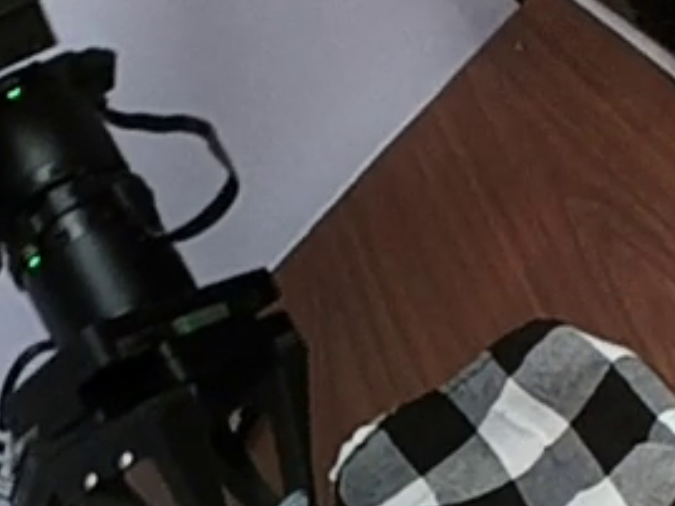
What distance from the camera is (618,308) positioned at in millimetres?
408

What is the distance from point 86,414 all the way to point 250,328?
0.068 meters

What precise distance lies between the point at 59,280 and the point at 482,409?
23.0cm

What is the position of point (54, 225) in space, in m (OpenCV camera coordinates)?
(-0.095, -0.011, 0.277)

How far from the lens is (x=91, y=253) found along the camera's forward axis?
0.907 feet

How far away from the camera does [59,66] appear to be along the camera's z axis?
0.993 ft

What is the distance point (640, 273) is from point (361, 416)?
20.0cm

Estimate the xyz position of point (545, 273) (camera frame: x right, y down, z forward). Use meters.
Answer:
(0.114, 0.010, 0.459)

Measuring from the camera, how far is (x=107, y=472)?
0.262 m

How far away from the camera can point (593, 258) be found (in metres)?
0.437

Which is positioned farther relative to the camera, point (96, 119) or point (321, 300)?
point (321, 300)

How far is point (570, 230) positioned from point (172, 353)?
0.272 m

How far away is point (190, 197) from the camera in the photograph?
72.3cm

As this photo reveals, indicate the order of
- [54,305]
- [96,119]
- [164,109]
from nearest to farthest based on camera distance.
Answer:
[54,305] → [96,119] → [164,109]

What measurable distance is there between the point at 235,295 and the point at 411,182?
319 mm

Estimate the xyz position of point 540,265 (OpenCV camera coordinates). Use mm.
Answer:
(112, 6, 464)

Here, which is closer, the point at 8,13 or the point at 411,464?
the point at 8,13

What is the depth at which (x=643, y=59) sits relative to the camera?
0.479m

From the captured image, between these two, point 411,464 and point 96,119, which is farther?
point 411,464

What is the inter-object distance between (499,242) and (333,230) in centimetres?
18.2

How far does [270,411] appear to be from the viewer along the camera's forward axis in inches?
12.05

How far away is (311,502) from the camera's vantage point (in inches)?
11.96

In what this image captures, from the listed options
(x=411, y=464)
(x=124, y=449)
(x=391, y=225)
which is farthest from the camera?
(x=391, y=225)
